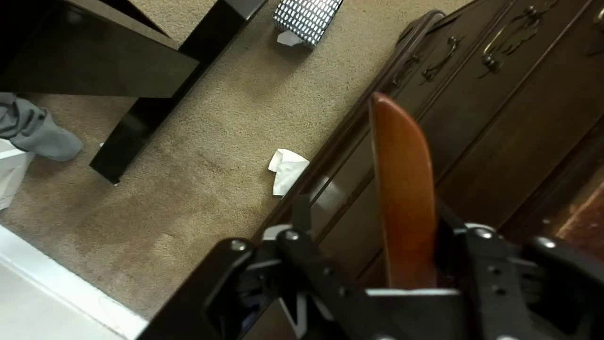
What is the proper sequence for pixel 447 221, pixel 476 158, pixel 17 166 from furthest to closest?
pixel 17 166, pixel 476 158, pixel 447 221

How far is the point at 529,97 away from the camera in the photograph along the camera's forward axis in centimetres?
25.9

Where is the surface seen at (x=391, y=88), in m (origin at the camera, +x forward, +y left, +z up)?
(0.749, -0.188, 0.183)

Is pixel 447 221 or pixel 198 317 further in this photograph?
pixel 447 221

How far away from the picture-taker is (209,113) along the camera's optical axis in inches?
37.57

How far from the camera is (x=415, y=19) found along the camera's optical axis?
0.92m

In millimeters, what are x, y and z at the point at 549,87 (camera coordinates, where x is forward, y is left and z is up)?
(243, -172, 60)

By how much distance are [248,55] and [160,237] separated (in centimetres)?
58.2

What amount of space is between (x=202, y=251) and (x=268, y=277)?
3.223ft

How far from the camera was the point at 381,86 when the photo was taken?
84.0 cm

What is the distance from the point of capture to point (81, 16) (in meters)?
0.32

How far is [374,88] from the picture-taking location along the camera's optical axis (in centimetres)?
84.5

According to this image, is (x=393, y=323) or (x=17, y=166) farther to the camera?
(x=17, y=166)

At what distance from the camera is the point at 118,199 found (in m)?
0.99

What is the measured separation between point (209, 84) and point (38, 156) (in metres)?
0.52

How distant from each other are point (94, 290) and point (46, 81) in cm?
90.5

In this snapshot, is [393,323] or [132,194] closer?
[393,323]

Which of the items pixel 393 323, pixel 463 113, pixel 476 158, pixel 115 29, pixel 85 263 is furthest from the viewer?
pixel 85 263

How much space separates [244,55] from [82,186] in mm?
586

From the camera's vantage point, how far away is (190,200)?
1001mm

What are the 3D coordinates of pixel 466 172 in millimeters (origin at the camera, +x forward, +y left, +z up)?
(269, -126, 0)

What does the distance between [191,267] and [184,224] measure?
0.446ft

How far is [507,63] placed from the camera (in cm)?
33.1
